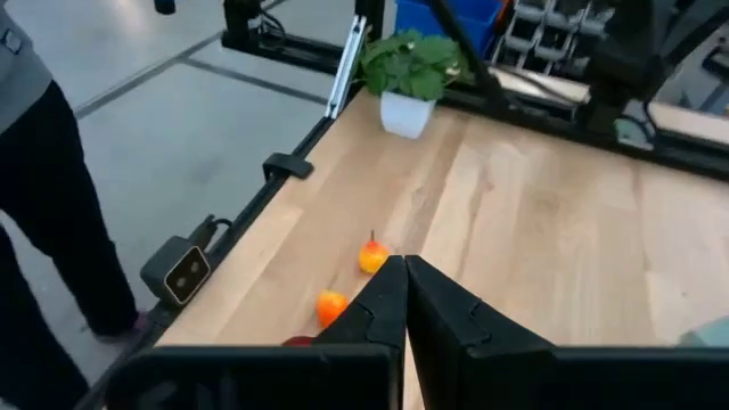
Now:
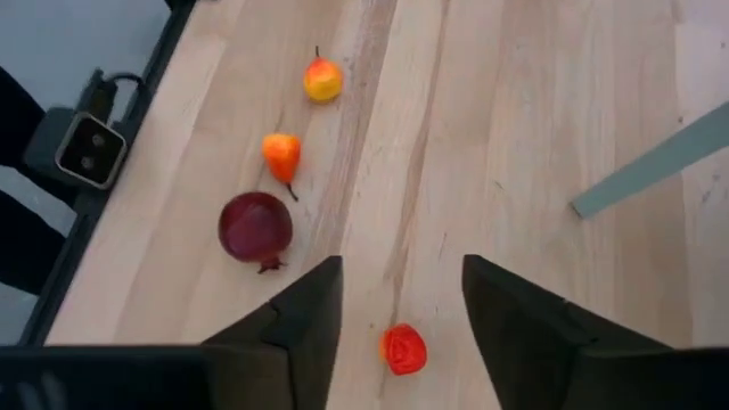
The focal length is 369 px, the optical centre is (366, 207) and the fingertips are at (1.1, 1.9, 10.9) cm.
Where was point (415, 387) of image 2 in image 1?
out of view
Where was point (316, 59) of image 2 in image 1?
[370, 240]
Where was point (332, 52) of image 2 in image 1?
[383, 237]
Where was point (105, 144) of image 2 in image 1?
[197, 270]
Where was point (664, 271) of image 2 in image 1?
out of view
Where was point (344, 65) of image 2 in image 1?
[391, 249]
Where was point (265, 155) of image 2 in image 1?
[319, 307]
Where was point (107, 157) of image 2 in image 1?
[194, 281]
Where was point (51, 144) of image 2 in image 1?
[166, 263]
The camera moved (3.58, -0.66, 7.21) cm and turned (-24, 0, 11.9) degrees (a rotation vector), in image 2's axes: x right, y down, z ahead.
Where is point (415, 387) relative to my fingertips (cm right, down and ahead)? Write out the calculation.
In image 1: out of view, so can't triangulate
Depth by eye ≈ 23.5 cm
Right of the camera = (x − centre x) × depth ÷ focal length = (415 − 366) × 23.5 ÷ 369 = 3.1 cm
Down from the camera = (y − centre y) × depth ÷ focal length = (387 − 207) × 23.5 ÷ 369 = 11.5 cm
From the fingertips = (right, down, depth) − fingertips = (3.1, 11.5, 23.5) − (1.1, 1.9, 10.9) = (2.0, 9.6, 12.6) cm
Between the fingers? no
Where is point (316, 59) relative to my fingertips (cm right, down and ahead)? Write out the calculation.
In image 1: (370, 240)
Lens distortion: small
With the camera's turn undone = (370, 240) rotated by (24, 0, -11.9) degrees = (360, 80)
Disparity in x = 360 − 316 = 44 px
Pixels from centre = 360 − 366 = -6 px
Depth = (focal length × move right − pixels from centre × move ahead) ÷ disparity = (369 × 3.58 − (-6) × 7.21) ÷ 44 = (1321.02 − (-43.26)) ÷ 44 = 1364.28 ÷ 44 = 31.0 cm
Right of the camera = (x − centre x) × depth ÷ focal length = (316 − 366) × 31.0 ÷ 369 = -4.2 cm
Down from the camera = (y − centre y) × depth ÷ focal length = (59 − 207) × 31.0 ÷ 369 = -12.4 cm
From the fingertips = (right, down, depth) − fingertips = (-4.2, -12.4, 31.0) − (1.1, 1.9, 10.9) = (-5.3, -14.3, 20.1) cm
Between the fingers? no
